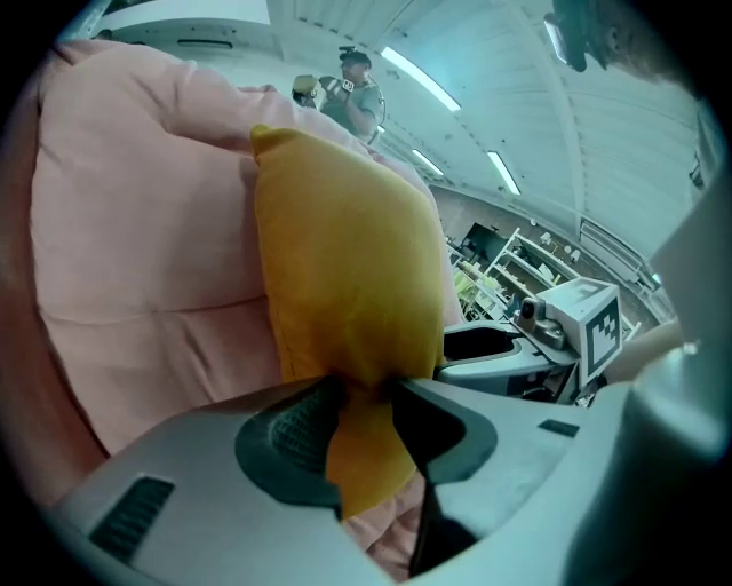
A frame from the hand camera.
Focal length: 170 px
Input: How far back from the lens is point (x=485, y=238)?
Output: 355.8 cm
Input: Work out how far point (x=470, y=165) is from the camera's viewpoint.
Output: 319.3 cm
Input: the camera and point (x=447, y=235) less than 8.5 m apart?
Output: yes
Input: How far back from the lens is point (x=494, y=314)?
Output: 295.8 cm
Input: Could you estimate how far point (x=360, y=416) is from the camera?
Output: 9.6 cm
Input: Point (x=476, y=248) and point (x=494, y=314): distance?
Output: 170.8 cm
